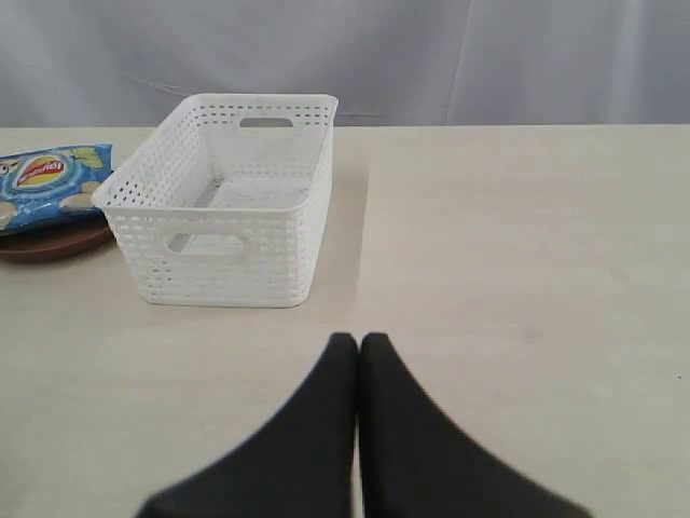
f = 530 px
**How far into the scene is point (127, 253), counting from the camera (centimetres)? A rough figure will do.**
Depth: 37 centimetres.

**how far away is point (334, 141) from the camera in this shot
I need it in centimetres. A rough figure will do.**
I'd say 64 centimetres.

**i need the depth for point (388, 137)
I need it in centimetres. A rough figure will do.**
It's about 64 centimetres away.

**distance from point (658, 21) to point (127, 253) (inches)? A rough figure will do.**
approx 35 inches

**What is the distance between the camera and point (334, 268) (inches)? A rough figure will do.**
It's 17 inches away.

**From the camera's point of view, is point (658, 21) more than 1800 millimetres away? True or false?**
False.

